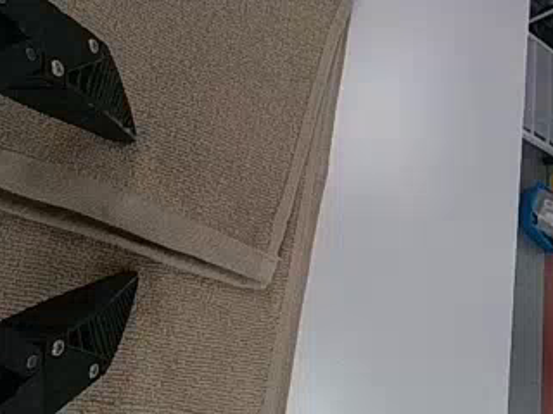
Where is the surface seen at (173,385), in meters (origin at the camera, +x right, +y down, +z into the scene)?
(-0.053, 0.093, 0.194)

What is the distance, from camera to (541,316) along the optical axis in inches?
66.59

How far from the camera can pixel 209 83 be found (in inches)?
8.61

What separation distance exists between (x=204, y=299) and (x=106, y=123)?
0.105 meters

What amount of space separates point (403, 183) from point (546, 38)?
234.2 centimetres

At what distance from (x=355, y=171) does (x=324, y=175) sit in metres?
0.035

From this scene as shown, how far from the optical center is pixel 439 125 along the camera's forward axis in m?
0.322

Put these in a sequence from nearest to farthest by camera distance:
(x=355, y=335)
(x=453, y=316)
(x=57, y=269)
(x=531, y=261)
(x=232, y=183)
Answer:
(x=57, y=269), (x=232, y=183), (x=355, y=335), (x=453, y=316), (x=531, y=261)

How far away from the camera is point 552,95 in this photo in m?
1.816

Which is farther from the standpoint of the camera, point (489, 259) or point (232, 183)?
point (489, 259)

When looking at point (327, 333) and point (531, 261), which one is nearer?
point (327, 333)

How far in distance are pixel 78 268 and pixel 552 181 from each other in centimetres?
221.0

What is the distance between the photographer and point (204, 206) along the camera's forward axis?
208 mm

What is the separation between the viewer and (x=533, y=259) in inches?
67.59

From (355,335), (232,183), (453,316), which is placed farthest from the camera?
(453,316)

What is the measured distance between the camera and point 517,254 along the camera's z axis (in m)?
1.670

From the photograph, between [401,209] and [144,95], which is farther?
[401,209]

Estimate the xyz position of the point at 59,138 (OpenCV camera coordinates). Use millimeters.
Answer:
(-105, -33, 179)

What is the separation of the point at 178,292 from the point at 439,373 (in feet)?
0.687

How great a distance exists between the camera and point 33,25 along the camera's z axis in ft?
0.392

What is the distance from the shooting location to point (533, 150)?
1.825 metres

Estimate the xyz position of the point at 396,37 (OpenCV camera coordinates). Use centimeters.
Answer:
(10.0, -14.3, 31.2)

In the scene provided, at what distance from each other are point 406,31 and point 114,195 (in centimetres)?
27.6
